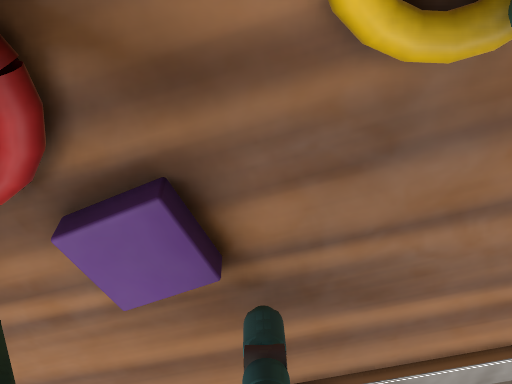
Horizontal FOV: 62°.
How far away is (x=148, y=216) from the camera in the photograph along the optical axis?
0.187 metres

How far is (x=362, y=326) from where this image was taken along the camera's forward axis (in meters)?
0.272

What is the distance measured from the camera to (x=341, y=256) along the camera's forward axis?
0.760 ft

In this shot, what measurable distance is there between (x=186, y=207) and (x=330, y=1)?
11.2 cm

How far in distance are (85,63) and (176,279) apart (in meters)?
0.109

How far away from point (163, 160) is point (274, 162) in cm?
5.0

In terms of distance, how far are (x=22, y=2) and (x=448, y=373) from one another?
32.1 centimetres

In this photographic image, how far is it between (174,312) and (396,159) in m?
0.159

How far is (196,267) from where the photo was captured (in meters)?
0.208

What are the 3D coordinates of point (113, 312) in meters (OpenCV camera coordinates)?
(-0.087, 0.073, 0.257)

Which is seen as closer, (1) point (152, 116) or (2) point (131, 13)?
(2) point (131, 13)

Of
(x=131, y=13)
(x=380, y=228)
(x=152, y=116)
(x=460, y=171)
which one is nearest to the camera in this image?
(x=131, y=13)

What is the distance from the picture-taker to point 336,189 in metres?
0.203

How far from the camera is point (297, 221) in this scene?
0.706 feet

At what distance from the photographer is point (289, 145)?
188 mm

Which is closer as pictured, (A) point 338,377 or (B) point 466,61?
(B) point 466,61

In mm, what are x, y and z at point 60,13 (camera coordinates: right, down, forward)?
(-70, -64, 152)

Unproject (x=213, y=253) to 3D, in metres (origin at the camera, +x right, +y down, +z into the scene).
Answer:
(-0.022, 0.032, 0.217)

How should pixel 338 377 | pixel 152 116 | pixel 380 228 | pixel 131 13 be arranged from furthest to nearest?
1. pixel 338 377
2. pixel 380 228
3. pixel 152 116
4. pixel 131 13

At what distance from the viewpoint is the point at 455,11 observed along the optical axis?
0.145 meters

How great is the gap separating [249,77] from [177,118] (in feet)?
0.116

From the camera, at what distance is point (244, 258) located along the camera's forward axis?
9.09 inches

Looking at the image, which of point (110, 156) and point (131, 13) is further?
point (110, 156)
